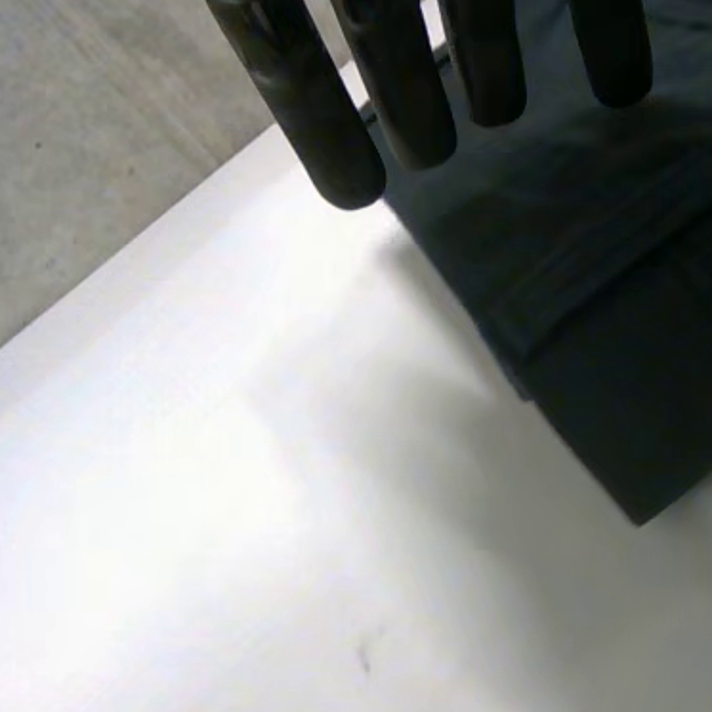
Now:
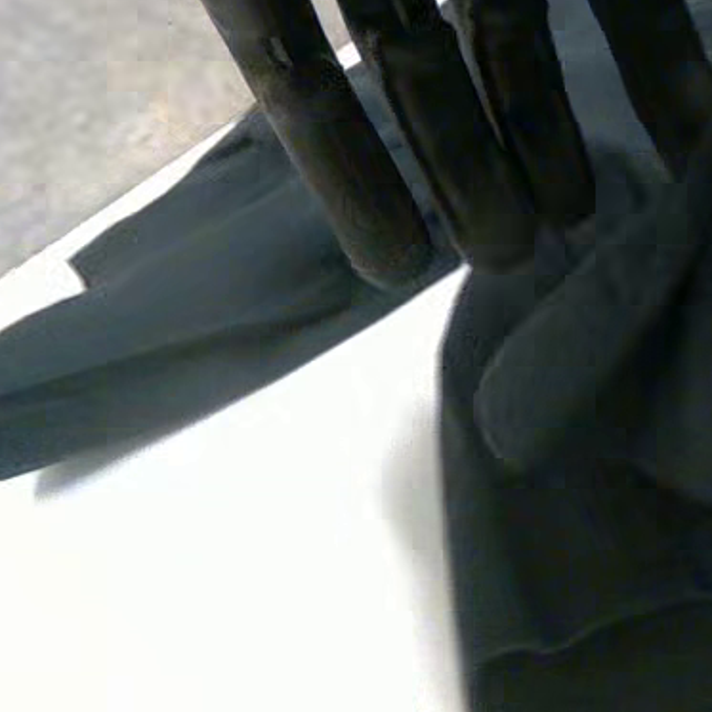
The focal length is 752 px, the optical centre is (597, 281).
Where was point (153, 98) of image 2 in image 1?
[55, 221]
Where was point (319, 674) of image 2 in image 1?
out of view
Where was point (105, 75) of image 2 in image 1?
[4, 206]
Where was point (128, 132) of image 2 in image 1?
[33, 258]
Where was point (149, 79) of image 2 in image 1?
[49, 204]
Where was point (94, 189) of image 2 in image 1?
[4, 317]
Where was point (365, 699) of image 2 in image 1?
out of view
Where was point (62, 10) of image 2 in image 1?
out of view
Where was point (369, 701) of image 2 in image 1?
out of view
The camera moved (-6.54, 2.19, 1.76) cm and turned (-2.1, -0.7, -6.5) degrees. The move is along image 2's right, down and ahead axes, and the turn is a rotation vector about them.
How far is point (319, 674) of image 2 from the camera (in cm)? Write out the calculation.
Same point in image 1: out of view, so can't triangulate
Estimated depth: about 26.5 cm
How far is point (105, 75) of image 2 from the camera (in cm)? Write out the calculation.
Same point in image 1: (4, 206)
Lens distortion: too large to triangulate
Estimated depth: about 49.7 cm
